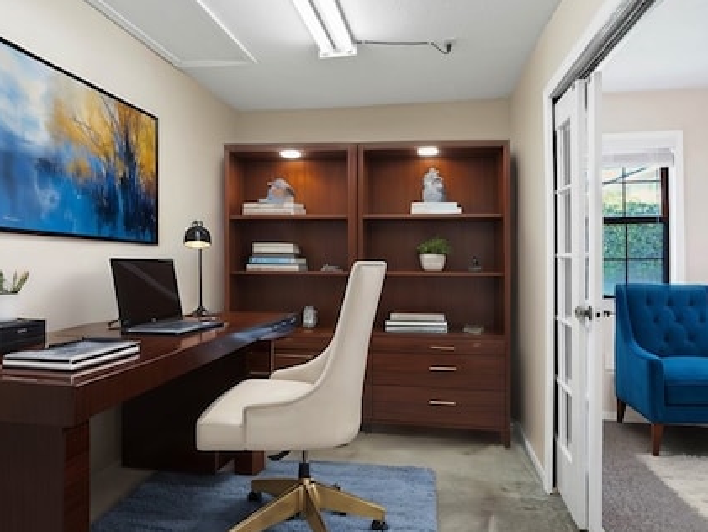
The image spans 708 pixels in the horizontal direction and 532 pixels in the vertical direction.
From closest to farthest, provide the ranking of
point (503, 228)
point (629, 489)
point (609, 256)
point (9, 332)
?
point (9, 332) < point (629, 489) < point (503, 228) < point (609, 256)

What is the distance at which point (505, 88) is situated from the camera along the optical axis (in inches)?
143

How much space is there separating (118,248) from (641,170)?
3.73 metres

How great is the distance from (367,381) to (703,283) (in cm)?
252

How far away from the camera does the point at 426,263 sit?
12.2 feet

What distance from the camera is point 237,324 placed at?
8.69ft

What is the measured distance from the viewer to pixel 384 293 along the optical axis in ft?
13.2

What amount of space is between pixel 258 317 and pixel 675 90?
11.0ft

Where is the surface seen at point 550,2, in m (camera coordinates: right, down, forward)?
(0.91, -1.21, 2.37)

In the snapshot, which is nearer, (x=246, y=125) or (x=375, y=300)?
(x=375, y=300)

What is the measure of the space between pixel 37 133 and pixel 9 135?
0.14m

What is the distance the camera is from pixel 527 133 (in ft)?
10.6

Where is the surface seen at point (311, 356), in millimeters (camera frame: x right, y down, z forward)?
(-283, 603, 3652)

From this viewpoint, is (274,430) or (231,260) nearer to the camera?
(274,430)

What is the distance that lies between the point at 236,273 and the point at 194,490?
5.26 ft

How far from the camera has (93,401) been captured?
1439mm

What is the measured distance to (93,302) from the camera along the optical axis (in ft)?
8.56

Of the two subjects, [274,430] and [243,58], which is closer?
[274,430]

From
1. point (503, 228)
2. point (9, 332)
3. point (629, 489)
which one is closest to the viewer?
point (9, 332)

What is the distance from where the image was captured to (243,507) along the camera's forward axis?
8.28 feet

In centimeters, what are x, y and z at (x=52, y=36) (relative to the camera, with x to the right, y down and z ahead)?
(-129, -98, 224)

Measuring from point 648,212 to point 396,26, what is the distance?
2637 mm

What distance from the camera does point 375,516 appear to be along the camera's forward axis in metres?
2.27
